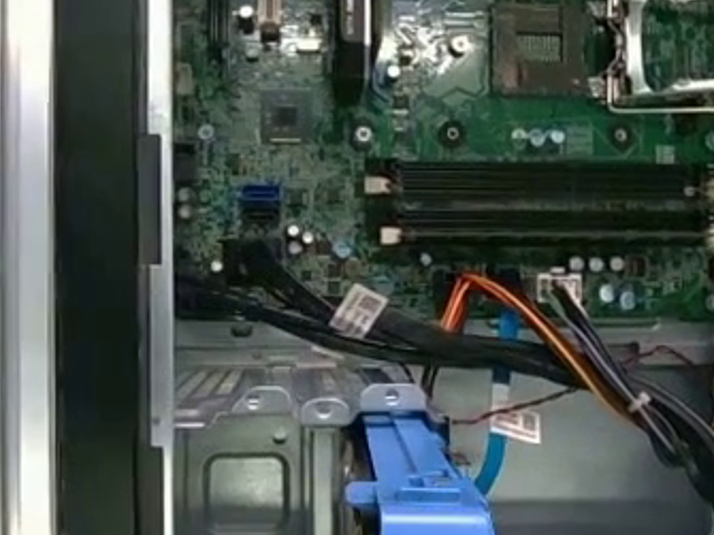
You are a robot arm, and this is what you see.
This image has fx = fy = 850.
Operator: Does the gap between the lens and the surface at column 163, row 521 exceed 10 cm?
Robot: Yep
